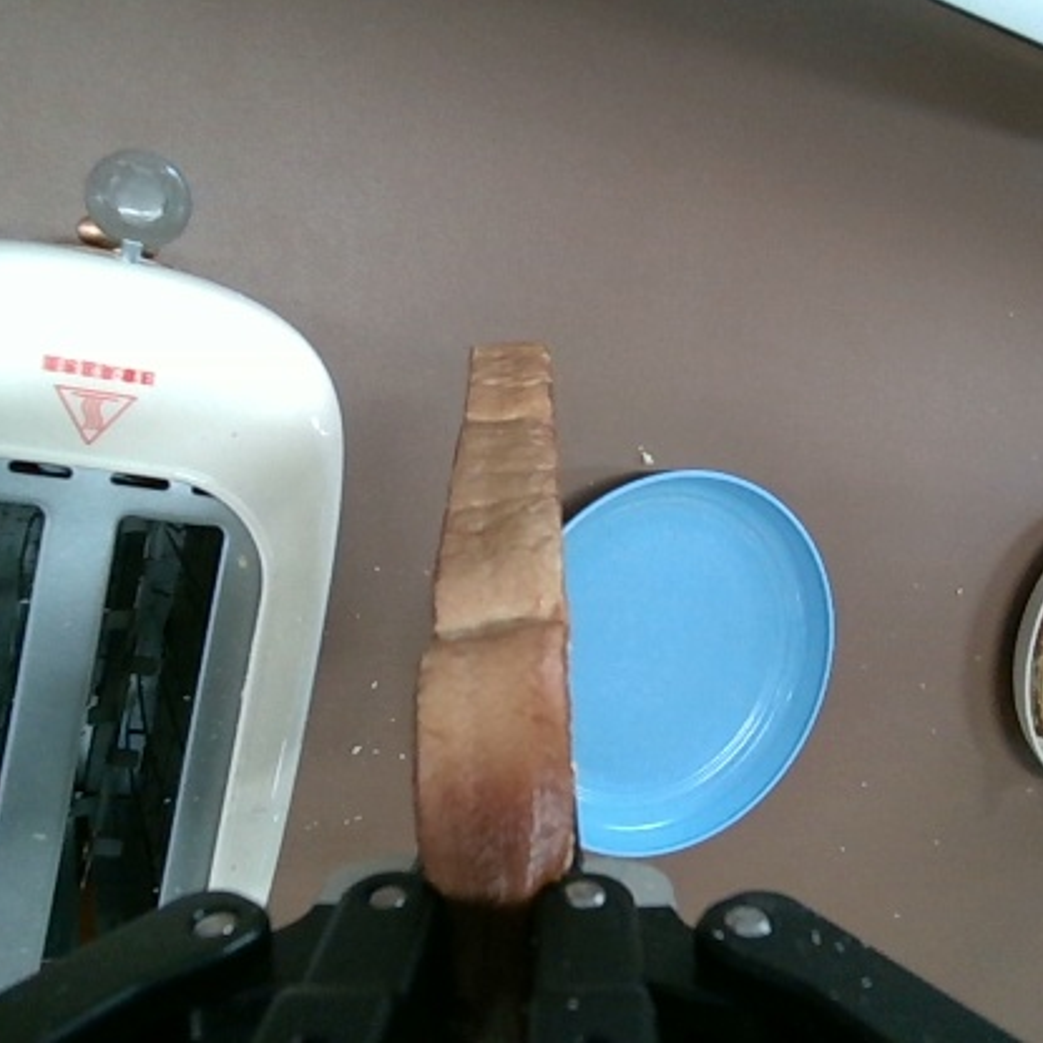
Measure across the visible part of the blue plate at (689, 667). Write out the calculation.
Actual span ≈ 19.5 cm
Edge pixels: (694, 472), (711, 838)
Span in the image = √((711 − 694)² + (838 − 472)²) = 366 px
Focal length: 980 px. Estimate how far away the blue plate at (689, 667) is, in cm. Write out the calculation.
Distance = focal length × actual span / span in the image = 980 × 19.5 / 366 = 52.2 cm
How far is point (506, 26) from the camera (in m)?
0.426
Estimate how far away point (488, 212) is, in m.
0.434
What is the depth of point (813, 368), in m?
0.530
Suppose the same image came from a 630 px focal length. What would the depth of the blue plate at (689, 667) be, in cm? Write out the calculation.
Distance = focal length × actual span / span in the image = 630 × 19.5 / 366 = 33.6 cm
